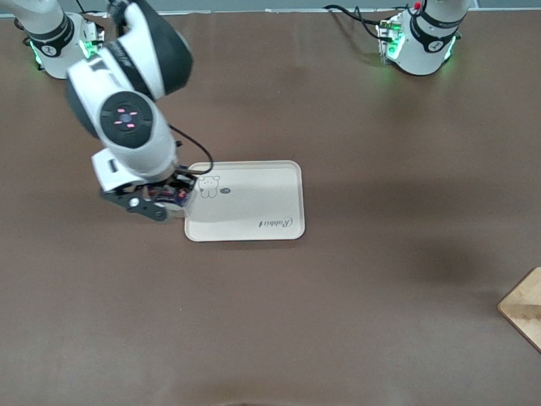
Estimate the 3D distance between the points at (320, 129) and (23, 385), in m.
0.983
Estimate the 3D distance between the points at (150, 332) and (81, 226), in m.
0.333
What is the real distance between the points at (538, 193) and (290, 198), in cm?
65.4
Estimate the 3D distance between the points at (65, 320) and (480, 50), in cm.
138.6
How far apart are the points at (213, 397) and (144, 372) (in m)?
0.173
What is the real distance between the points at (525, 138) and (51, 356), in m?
1.351
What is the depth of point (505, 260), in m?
1.067
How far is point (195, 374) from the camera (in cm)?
99.3
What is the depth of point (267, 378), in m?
0.981
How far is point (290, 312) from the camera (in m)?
1.033
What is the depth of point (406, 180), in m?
1.147
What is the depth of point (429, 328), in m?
1.014
